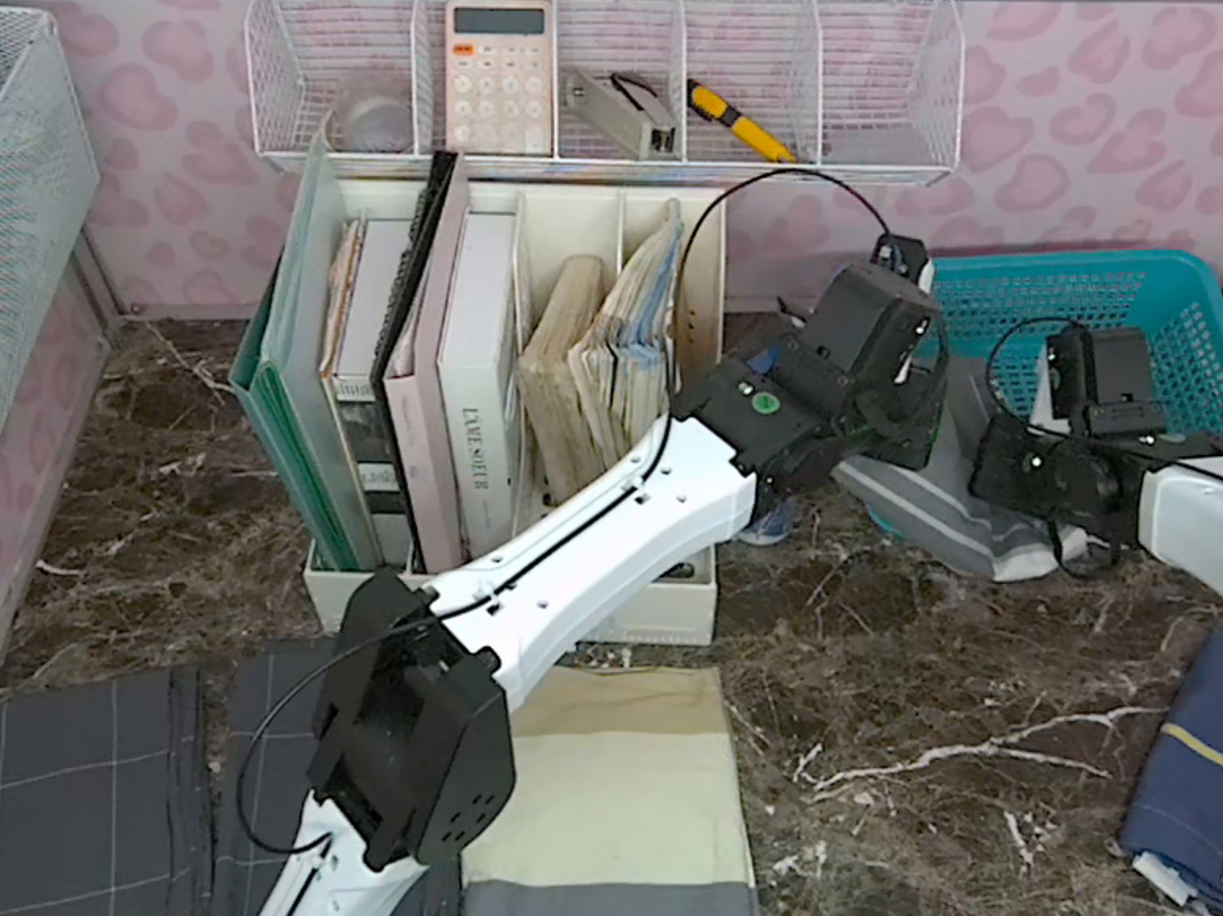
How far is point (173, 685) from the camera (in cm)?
94.7
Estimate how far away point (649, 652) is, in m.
0.980
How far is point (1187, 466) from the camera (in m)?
0.670
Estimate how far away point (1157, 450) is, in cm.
70.9
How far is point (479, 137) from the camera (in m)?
0.977
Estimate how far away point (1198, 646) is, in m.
0.978
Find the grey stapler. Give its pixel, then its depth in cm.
(619, 101), 100.9 cm
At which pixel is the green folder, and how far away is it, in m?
(277, 383), 0.772 m
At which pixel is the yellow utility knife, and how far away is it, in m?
(750, 131), 0.996 m
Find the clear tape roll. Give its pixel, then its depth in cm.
(381, 128), 100.0 cm
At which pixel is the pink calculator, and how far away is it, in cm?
(501, 95), 96.6 cm
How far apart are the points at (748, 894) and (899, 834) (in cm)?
12.6
